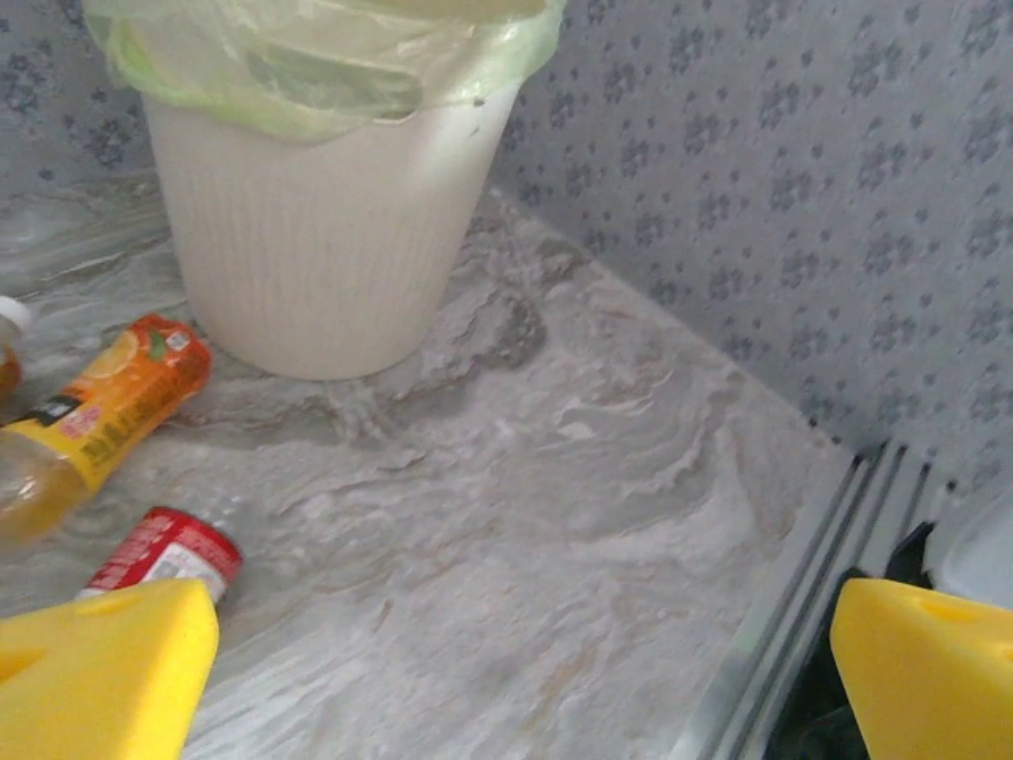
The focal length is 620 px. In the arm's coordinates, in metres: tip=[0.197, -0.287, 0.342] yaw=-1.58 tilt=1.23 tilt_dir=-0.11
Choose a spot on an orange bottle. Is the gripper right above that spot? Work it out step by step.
Orange bottle: pixel (68, 444)
Going straight down, the gripper lands: below the image
Offset right in the image: about -0.205 m
Offset up in the image: about 0.184 m
Image right, in the arm's axes = (cos(yaw), sin(yaw)) = (cos(-1.58), sin(-1.58)) = (-0.009, -1.000)
Image up, in the arm's axes = (-sin(yaw), cos(yaw)) = (1.000, -0.009)
Move = offset right * image right + offset up * image up = -0.205 * (-0.009, -1.000) + 0.184 * (1.000, -0.009) = (0.186, 0.203) m
New position = tip + move = (0.197, -0.287) + (0.186, 0.203) = (0.383, -0.084) m
Length of the move = sqrt(0.186^2 + 0.203^2) = 0.275 m
Lined up (within 0.02 m)? 0.275 >= 0.02, so no
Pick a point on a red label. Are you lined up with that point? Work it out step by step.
Red label: pixel (170, 545)
Going straight down, the gripper lands: below the image
Offset right in the image: about -0.127 m
Offset up in the image: about 0.129 m
Image right, in the arm's axes = (cos(yaw), sin(yaw)) = (cos(-1.58), sin(-1.58)) = (-0.009, -1.000)
Image up, in the arm's axes = (-sin(yaw), cos(yaw)) = (1.000, -0.009)
Move = offset right * image right + offset up * image up = -0.127 * (-0.009, -1.000) + 0.129 * (1.000, -0.009) = (0.130, 0.126) m
New position = tip + move = (0.197, -0.287) + (0.130, 0.126) = (0.327, -0.161) m
Length of the move = sqrt(0.130^2 + 0.126^2) = 0.181 m
Lined up (within 0.02 m)? 0.181 >= 0.02, so no
